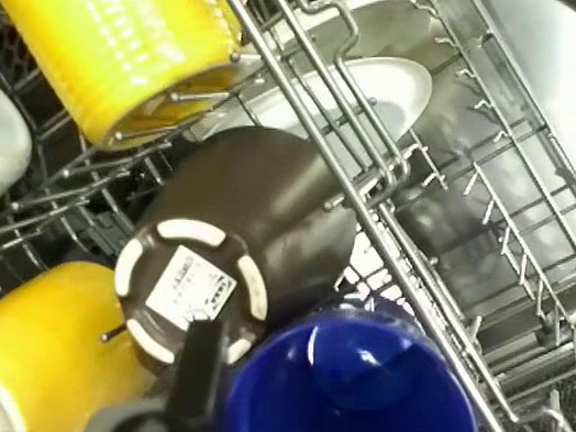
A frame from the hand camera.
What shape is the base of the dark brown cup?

Round

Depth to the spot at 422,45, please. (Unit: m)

0.721

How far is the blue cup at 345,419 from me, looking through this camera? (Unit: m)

0.402

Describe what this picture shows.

Yellow, dark brown and blue cups sit in a metal dishwasher rack, with a white dish visible below through the wires.

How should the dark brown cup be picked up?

Grip it gently but firmly around its sides and lift it clear of the rack wires without knocking the cups next to it.

